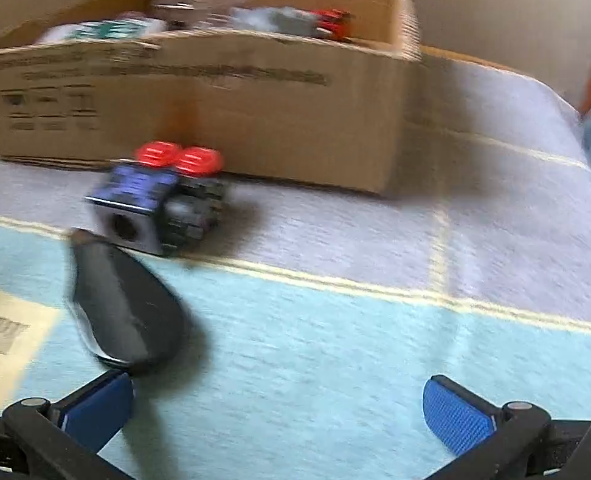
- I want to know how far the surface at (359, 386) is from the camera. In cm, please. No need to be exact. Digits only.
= 15
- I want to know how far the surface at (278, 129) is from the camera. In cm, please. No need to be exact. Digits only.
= 21
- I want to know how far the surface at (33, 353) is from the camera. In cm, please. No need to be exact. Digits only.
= 15
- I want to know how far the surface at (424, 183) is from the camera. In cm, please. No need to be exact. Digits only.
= 24
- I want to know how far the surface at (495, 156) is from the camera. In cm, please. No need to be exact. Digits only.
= 27
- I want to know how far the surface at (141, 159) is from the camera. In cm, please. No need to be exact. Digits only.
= 20
